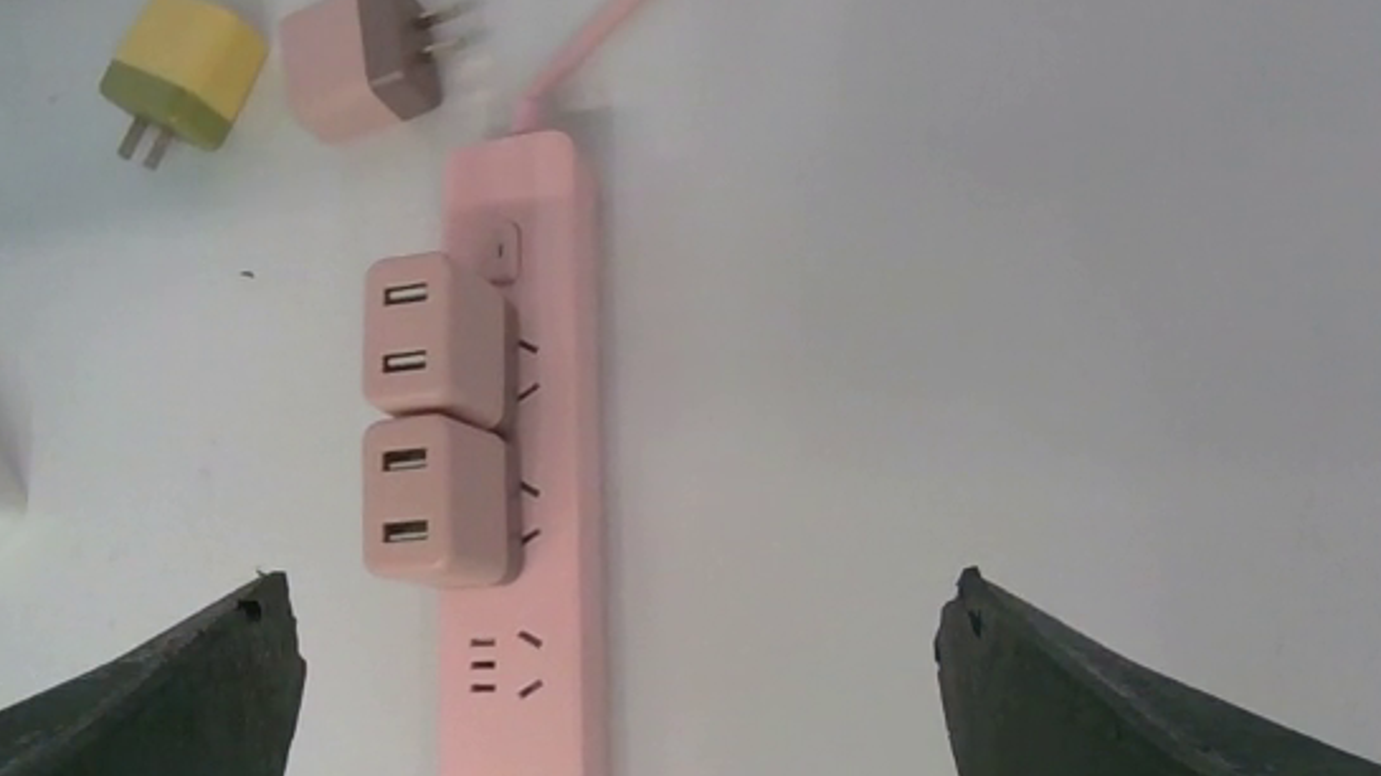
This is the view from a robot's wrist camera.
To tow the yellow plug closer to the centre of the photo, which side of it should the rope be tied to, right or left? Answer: Right
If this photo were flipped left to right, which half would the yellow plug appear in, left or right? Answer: Right
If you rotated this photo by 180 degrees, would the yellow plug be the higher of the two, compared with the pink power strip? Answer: No
